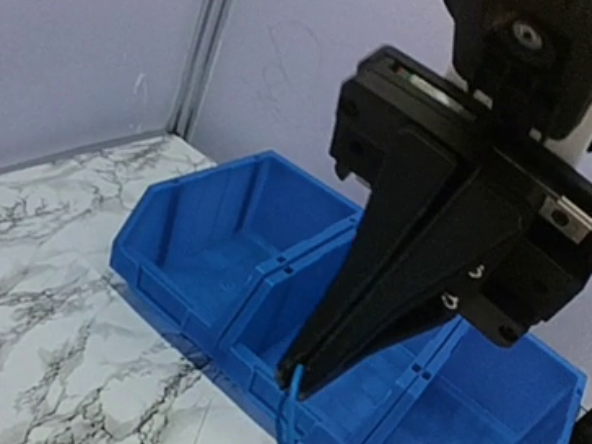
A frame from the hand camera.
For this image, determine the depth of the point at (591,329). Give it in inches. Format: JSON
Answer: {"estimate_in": 25.1}
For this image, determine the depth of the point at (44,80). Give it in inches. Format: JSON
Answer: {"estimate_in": 25.5}
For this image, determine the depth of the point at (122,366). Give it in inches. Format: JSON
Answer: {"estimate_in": 18.6}
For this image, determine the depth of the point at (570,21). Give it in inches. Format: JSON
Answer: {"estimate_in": 3.7}
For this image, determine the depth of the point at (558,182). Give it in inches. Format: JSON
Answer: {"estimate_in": 6.1}
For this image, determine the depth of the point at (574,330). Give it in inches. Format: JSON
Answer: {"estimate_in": 26.0}
